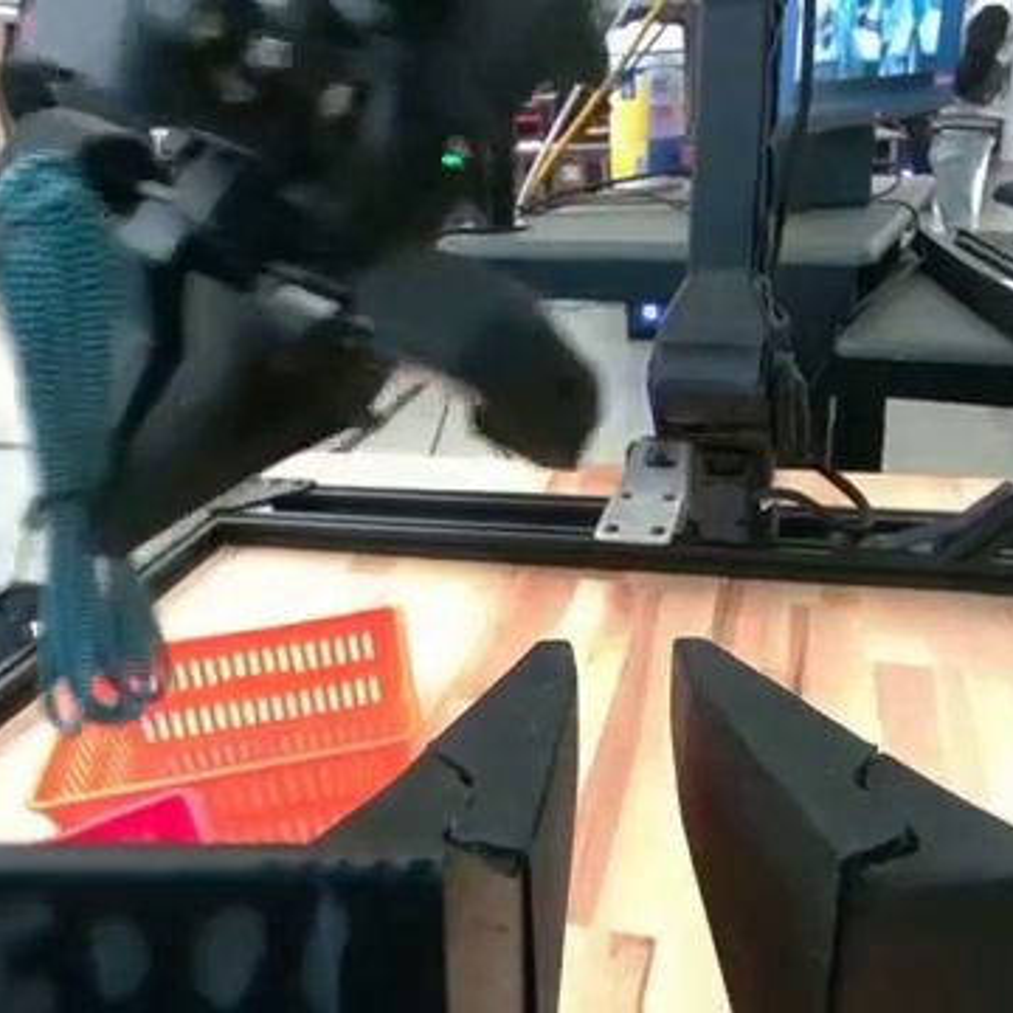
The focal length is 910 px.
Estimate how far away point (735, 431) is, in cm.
56.2
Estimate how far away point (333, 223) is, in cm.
23.3
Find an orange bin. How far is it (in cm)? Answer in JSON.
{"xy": [279, 730], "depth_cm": 45.5}
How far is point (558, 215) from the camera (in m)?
1.112
